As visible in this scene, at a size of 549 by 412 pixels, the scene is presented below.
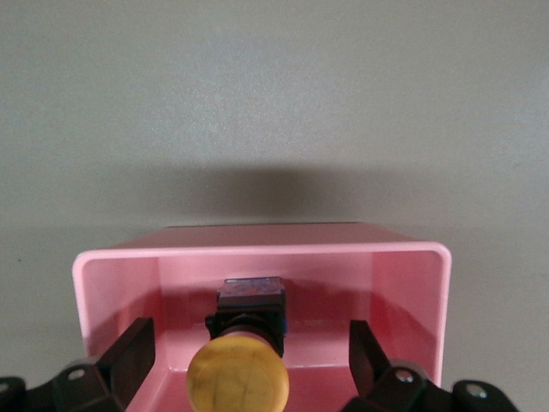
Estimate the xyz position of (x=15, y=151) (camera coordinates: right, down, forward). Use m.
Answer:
(-0.147, -0.031, 0.185)

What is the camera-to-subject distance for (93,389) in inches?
3.91

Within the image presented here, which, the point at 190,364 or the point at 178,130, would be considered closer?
the point at 190,364

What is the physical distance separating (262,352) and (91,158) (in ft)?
0.475

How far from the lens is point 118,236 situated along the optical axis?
0.639 ft

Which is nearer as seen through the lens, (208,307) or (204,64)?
(204,64)

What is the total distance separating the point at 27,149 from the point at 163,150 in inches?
2.99

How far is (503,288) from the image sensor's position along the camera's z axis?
210 mm

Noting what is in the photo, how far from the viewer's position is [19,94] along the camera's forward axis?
181 mm

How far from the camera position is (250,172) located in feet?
0.631

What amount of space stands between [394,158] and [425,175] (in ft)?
0.073

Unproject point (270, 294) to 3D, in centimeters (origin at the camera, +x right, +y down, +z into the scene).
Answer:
(-0.3, 4.5, 16.9)

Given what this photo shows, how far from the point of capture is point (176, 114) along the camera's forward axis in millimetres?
186

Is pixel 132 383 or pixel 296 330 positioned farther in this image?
pixel 296 330

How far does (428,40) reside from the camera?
0.606ft

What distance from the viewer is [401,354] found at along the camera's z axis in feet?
0.558

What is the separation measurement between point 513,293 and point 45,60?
0.310 meters

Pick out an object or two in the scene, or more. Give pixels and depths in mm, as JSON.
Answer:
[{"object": "pink bin", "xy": [258, 251], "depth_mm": 127}, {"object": "yellow button", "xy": [238, 378], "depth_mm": 119}]
